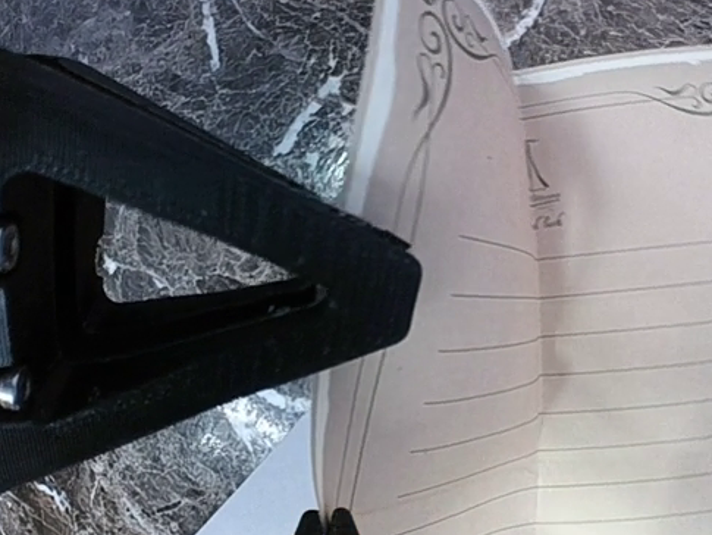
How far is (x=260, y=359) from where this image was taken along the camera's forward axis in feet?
0.24

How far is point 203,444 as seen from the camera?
0.19 meters

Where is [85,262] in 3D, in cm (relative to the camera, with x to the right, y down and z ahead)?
(-5.1, -0.1, 8.6)

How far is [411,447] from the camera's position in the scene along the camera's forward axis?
111mm

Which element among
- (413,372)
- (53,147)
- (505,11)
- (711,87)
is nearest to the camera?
(53,147)

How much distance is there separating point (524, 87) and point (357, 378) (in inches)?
4.54

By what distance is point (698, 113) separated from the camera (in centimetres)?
13.5

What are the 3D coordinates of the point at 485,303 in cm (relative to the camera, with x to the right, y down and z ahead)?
(3.4, 0.9, 12.9)

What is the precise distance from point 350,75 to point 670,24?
0.12 m

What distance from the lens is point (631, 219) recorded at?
0.14m

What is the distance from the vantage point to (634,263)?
5.48 inches

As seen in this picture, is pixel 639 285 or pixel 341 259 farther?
pixel 639 285

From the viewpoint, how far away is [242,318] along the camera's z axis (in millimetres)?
85

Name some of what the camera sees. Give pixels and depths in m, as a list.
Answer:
- letter [602,360]: 0.140 m

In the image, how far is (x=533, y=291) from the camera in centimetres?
14.6

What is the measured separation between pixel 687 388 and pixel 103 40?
307 millimetres

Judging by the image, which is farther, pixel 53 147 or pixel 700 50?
pixel 700 50

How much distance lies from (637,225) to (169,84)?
0.657 feet
